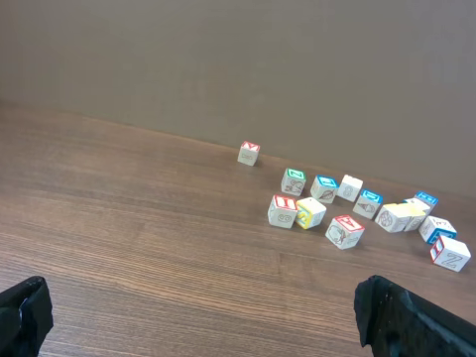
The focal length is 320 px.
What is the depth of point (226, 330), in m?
0.282
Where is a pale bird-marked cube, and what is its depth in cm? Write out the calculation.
Position in the image: (449, 249)
Edge pixels: (445, 266), (455, 240)
Span in pixels = √((455 - 445)² + (266 - 240)²) = 28 px
Real span ≈ 3.6 cm
Distance = focal length · real span / span in pixels = 320 · 3.6 / 28 = 41.1 cm
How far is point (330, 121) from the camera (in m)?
0.596
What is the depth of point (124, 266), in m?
0.323
